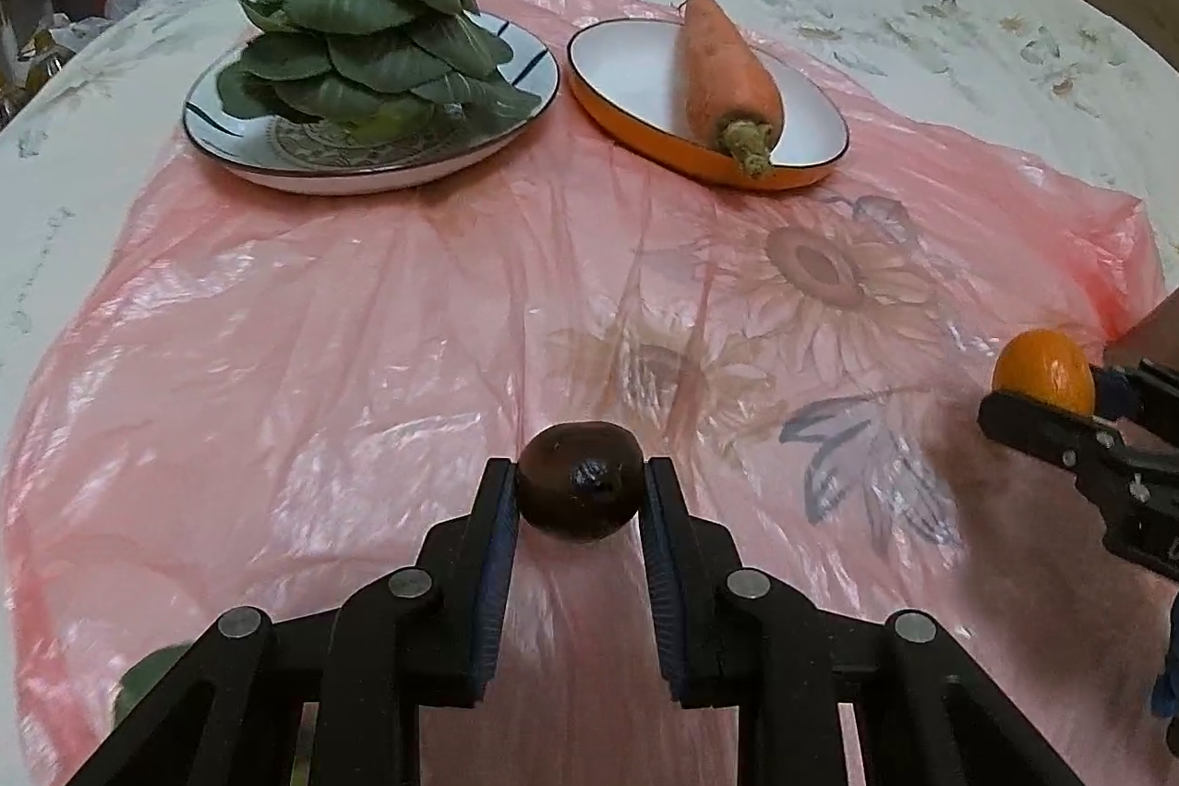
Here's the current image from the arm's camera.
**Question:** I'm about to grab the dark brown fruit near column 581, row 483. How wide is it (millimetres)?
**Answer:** I'd say 26 millimetres.

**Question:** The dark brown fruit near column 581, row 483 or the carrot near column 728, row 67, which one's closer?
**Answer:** The dark brown fruit, it seems.

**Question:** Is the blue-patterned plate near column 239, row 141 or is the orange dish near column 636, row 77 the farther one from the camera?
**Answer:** Looks like the orange dish.

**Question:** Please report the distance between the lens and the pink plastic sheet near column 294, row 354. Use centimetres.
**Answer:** Around 16.1 centimetres.

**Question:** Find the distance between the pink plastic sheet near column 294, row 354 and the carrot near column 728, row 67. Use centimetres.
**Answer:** Estimated: 23.2 centimetres.

